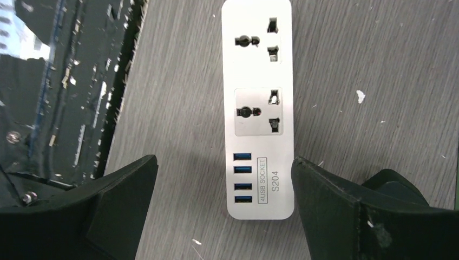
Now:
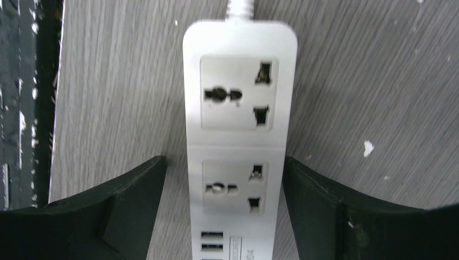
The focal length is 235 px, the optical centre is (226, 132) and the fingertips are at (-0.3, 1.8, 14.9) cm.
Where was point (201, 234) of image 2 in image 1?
[233, 156]
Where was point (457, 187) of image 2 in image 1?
[446, 127]
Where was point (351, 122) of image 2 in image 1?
[342, 75]
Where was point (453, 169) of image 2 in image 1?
[437, 111]
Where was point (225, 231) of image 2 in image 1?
[253, 151]
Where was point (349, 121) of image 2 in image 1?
[340, 74]
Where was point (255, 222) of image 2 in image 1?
[277, 141]
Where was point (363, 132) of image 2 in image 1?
[353, 83]
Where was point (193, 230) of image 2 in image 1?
[227, 152]
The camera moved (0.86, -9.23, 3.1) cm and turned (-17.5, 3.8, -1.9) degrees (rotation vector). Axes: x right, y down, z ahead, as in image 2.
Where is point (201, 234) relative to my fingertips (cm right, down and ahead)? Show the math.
In image 1: (233, 156)
Lens distortion: small
With the camera's turn undone = (233, 156) rotated by (17.5, -3.8, 1.9) degrees = (218, 83)
Disparity in y = 83 - 234 = -151 px
Pixels from centre = 83 - 132 = -49 px
Depth = (focal length * move down - pixels from centre * move ahead) / disparity = (235 * (-9.23) - (-49) * 3.1) / (-151) = (-2169.05 - (-151.9)) / (-151) = -2017.15 / (-151) = 13.4 cm
Right of the camera = (x - centre x) * depth / focal length = (201 - 226) * 13.4 / 235 = -1.4 cm
Down from the camera = (y - centre y) * depth / focal length = (234 - 132) * 13.4 / 235 = 5.8 cm
Offset = (right, down, depth) - fingertips = (-1.4, 5.8, 13.4) - (-0.3, 1.8, 14.9) = (-1.1, 4.0, -1.5) cm
If I closed now, would that point be between the fingertips? maybe
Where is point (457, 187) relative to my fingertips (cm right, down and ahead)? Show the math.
In image 1: (446, 127)
Lens distortion: small
With the camera's turn undone = (446, 127) rotated by (17.5, -3.8, 1.9) degrees = (429, 62)
Disparity in y = 62 - 187 = -125 px
Pixels from centre = 62 - 132 = -70 px
Depth = (focal length * move down - pixels from centre * move ahead) / disparity = (235 * (-9.23) - (-70) * 3.1) / (-125) = (-2169.05 - (-217)) / (-125) = -1952.05 / (-125) = 15.6 cm
Right of the camera ≈ 15.5 cm
Down from the camera ≈ 3.7 cm
Offset = (right, down, depth) - fingertips = (15.5, 3.7, 15.6) - (-0.3, 1.8, 14.9) = (15.8, 1.9, 0.7) cm
If I closed now, would that point be between the fingertips? no
